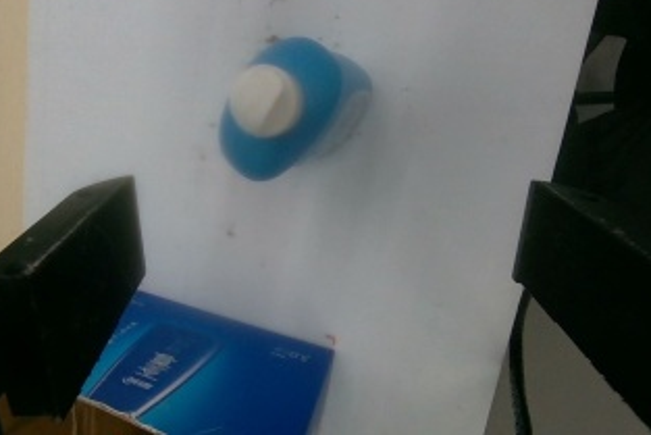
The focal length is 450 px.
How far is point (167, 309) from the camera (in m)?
0.444
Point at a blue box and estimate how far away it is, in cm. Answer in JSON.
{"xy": [198, 373], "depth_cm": 35.5}
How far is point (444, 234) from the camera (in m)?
0.378
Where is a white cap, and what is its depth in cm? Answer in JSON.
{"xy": [265, 94], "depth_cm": 20.0}
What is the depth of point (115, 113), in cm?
44.7
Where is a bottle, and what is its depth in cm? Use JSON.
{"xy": [300, 98], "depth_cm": 20.8}
